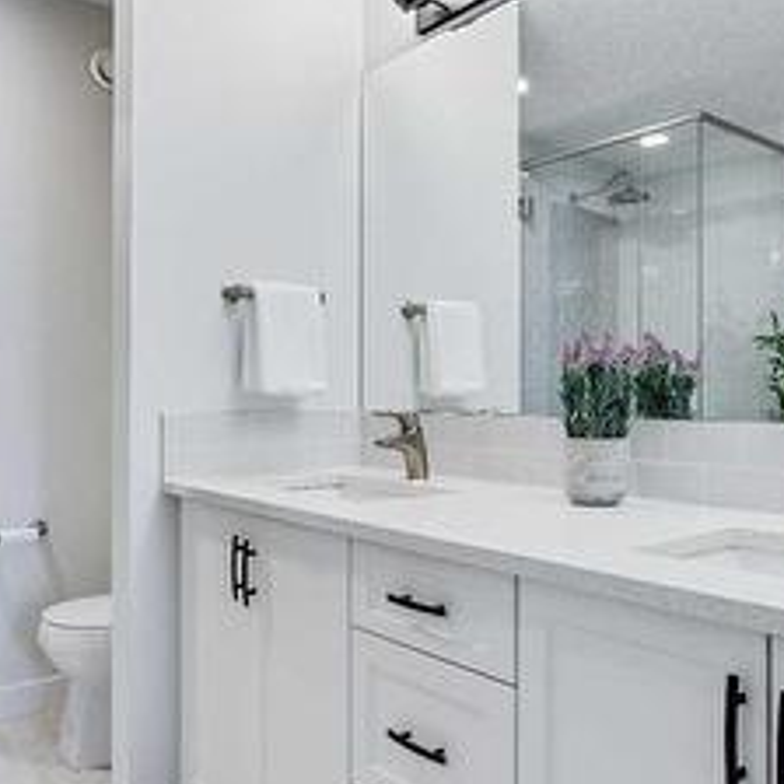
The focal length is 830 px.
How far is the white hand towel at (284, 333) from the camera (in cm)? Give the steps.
Edge pixels: (283, 282), (283, 397)
True span ≈ 29.0 cm
Apparent span = 397 - 282 = 115 px
Distance = focal length * true span / apparent span = 830 * 29.0 / 115 = 209.3 cm
